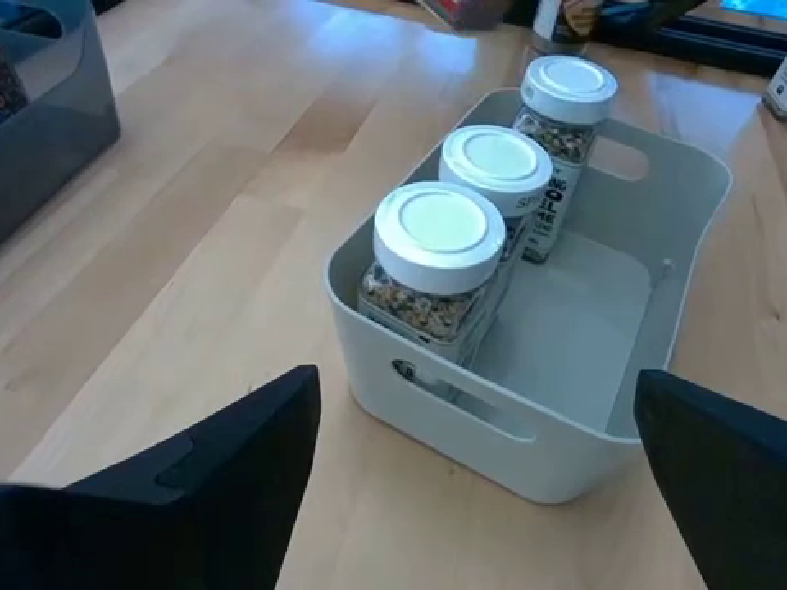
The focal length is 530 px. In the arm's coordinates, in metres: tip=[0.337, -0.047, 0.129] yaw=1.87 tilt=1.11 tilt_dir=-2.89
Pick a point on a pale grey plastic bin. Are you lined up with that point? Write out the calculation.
Pale grey plastic bin: pixel (533, 425)
Going straight down, the gripper lands at: (406, 585)
Offset right in the image: about 0.037 m
Offset up in the image: about 0.034 m
Image right, in the arm's axes = (cos(yaw), sin(yaw)) = (cos(1.87), sin(1.87)) = (-0.295, 0.956)
Image up, in the arm's axes = (-sin(yaw), cos(yaw)) = (-0.956, -0.295)
Move = offset right * image right + offset up * image up = 0.037 * (-0.295, 0.956) + 0.034 * (-0.956, -0.295) = (-0.043, 0.025) m
New position = tip + move = (0.337, -0.047) + (-0.043, 0.025) = (0.294, -0.022) m
Length of the move = sqrt((-0.043)^2 + 0.025^2) = 0.050 m
Lined up (within 0.02 m)? 0.050 >= 0.02, so no
